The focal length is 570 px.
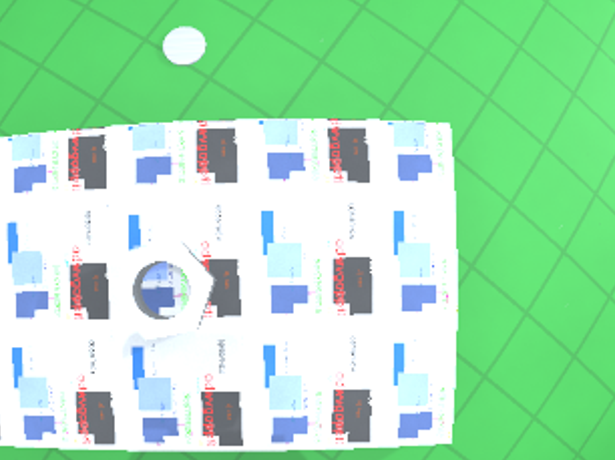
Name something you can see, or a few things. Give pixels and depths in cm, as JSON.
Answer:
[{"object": "nut", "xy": [133, 292], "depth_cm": 22.9}, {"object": "book", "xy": [284, 304], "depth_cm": 25.3}, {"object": "coin", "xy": [183, 45], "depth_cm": 28.0}]

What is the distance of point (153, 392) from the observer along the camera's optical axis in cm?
24.4

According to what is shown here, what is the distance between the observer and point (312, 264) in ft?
0.840

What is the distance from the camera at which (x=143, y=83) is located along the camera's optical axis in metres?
0.278

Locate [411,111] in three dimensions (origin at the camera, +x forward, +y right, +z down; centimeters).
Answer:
(29.2, 5.5, -6.3)

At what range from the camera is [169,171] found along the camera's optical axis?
25.3 centimetres

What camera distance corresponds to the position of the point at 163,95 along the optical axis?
10.97 inches

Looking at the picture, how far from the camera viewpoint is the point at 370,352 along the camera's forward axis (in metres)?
0.256

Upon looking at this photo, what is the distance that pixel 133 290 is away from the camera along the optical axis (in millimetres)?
229

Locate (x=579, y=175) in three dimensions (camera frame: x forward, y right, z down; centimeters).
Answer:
(30.0, 15.6, -3.5)

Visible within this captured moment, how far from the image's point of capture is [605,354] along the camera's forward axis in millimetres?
294

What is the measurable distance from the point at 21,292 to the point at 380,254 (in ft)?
0.558
